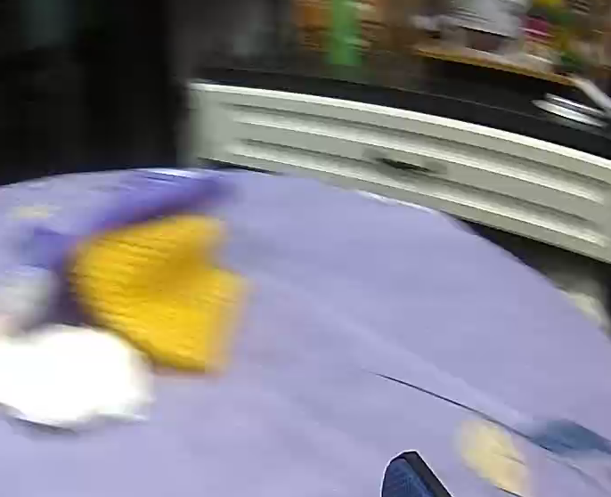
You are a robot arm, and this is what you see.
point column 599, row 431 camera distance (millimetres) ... 259
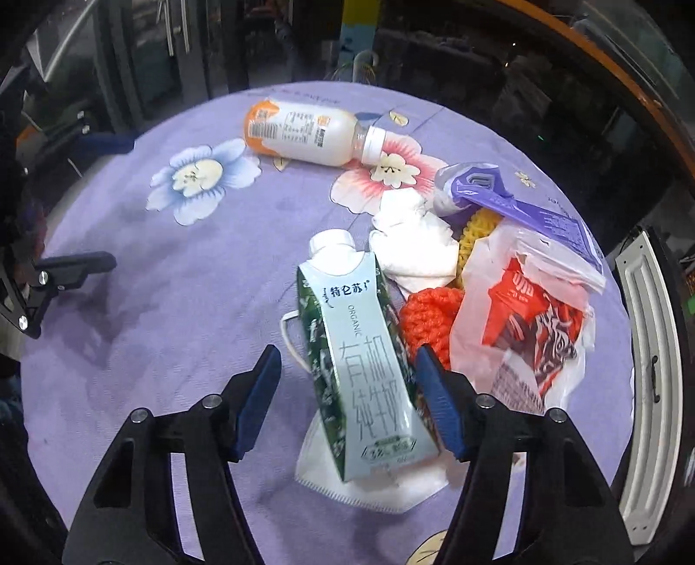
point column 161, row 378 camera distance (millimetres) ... 143
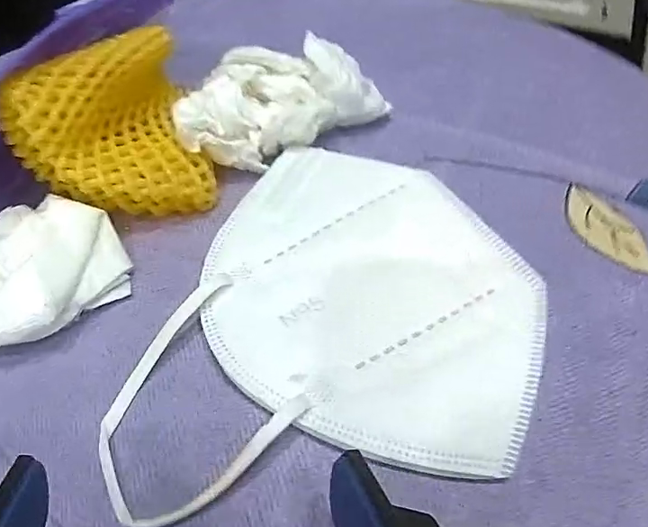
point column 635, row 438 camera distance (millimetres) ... 137
